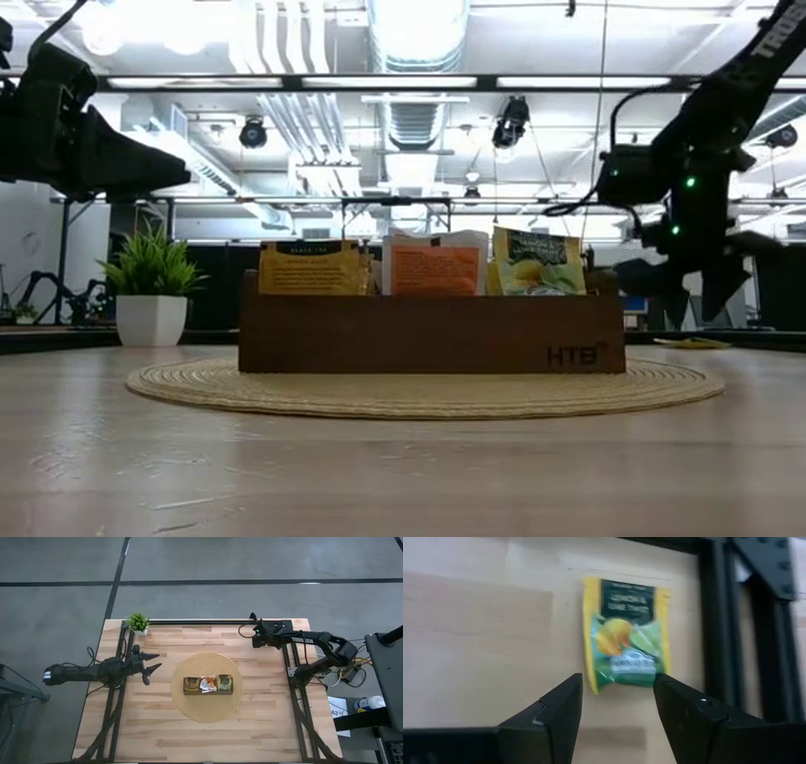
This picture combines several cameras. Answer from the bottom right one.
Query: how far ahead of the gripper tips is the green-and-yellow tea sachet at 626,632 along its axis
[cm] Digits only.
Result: 4.2
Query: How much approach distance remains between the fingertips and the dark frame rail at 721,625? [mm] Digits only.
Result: 51
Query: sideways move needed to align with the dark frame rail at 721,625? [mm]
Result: 76 right
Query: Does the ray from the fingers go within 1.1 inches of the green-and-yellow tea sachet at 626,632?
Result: yes
